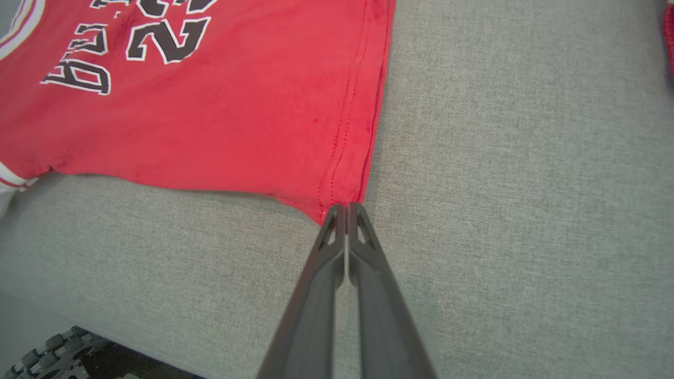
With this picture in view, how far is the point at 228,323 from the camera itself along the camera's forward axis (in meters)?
0.166

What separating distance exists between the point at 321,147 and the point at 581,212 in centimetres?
15.8

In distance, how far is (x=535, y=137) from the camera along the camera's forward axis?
0.158 meters

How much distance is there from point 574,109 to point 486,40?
0.072 metres

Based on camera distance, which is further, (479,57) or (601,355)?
(479,57)

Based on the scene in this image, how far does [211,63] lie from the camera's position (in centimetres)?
19.1

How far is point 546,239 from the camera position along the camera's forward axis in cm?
14.6

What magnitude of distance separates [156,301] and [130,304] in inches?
0.92

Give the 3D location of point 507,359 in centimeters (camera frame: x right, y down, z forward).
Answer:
(9.5, 9.6, 14.0)

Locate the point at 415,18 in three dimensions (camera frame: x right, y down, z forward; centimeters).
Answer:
(5.8, -12.5, 18.8)

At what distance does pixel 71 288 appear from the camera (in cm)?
19.2

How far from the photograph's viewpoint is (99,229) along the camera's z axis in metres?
0.191

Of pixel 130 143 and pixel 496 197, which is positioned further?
pixel 130 143

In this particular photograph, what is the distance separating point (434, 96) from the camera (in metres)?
0.171

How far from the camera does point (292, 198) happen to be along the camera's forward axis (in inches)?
6.46

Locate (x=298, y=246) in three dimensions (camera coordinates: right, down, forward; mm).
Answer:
(-24, 37, 165)

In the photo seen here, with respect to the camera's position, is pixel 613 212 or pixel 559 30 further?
pixel 559 30

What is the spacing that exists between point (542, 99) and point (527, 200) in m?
0.068

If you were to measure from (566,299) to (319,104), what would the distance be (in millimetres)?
186

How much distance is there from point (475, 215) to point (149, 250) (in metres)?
0.219

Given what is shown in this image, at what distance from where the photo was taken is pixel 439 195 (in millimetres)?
158
